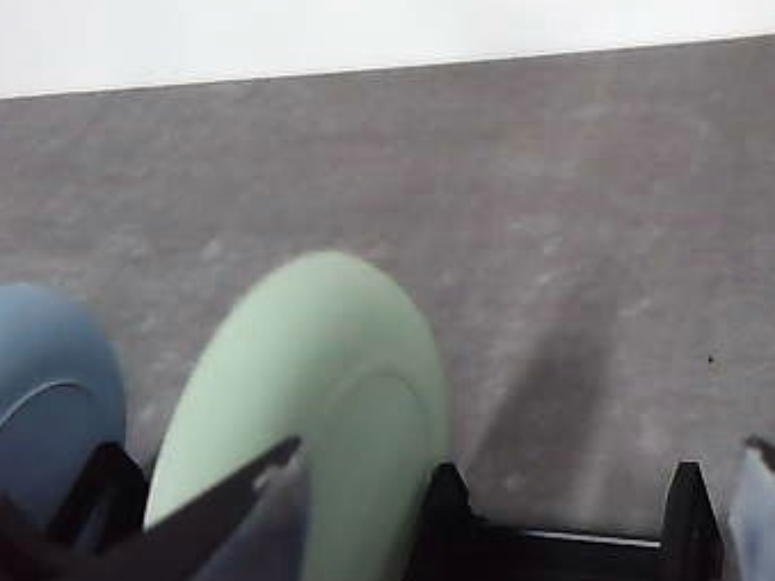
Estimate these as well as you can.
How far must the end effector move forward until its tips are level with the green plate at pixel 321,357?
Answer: Roughly 0.215 m.
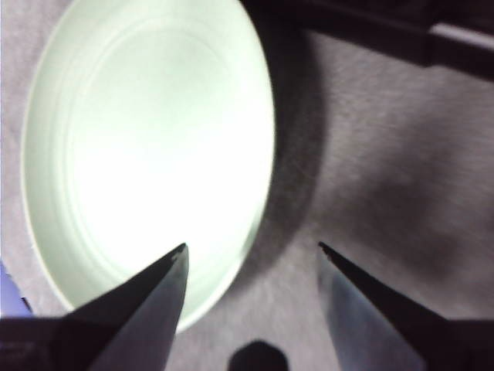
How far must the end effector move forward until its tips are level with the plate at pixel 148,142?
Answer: Roughly 0.094 m.
